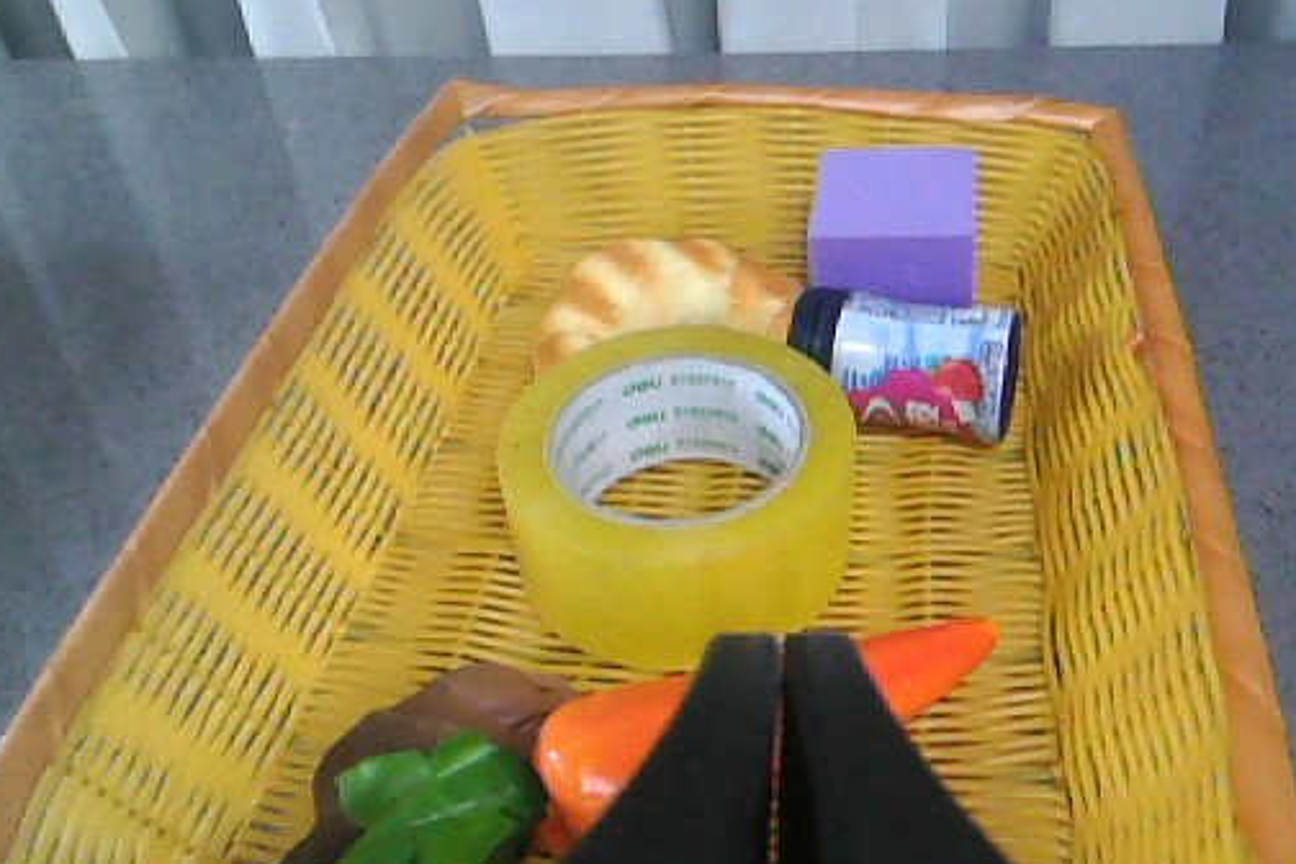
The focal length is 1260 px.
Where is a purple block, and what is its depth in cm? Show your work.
Location: (896, 225)
Opposite edges: (808, 225), (978, 225)
Apparent span = 978 − 808 = 170 px
Actual span ≈ 6.0 cm
Distance = focal length × actual span / apparent span = 1260 × 6.0 / 170 = 44.5 cm
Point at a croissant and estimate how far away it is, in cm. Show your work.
Location: (662, 289)
Opposite edges: (547, 310), (787, 279)
Apparent span = √((787 − 547)² + (310 − 279)²) = 242 px
Actual span ≈ 9.1 cm
Distance = focal length × actual span / apparent span = 1260 × 9.1 / 242 = 47.4 cm
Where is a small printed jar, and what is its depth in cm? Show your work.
Location: (916, 366)
Opposite edges: (803, 353), (1018, 378)
Apparent span = √((1018 − 803)² + (378 − 353)²) = 216 px
Actual span ≈ 7.2 cm
Distance = focal length × actual span / apparent span = 1260 × 7.2 / 216 = 42.0 cm
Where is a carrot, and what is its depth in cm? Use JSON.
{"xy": [916, 664], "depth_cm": 35.1}
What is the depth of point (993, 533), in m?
0.414
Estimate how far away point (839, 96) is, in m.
0.520
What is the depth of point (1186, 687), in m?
0.311
